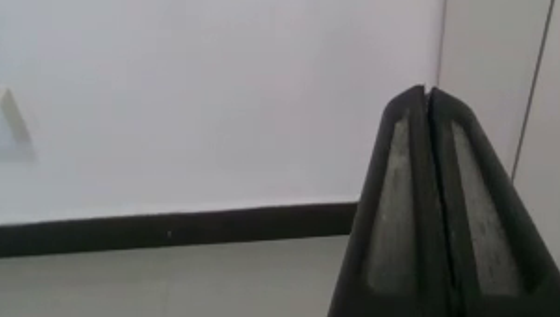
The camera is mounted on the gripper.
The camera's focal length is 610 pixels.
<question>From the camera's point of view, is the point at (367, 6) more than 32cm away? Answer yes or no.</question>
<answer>yes</answer>
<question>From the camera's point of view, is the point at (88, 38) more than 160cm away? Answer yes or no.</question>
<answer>no</answer>
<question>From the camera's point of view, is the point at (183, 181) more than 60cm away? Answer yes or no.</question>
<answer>yes</answer>
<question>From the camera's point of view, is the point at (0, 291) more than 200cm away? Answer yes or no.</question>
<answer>no</answer>
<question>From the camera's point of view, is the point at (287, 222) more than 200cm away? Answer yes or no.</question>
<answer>no</answer>
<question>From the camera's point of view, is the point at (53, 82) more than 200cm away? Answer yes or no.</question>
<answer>no</answer>
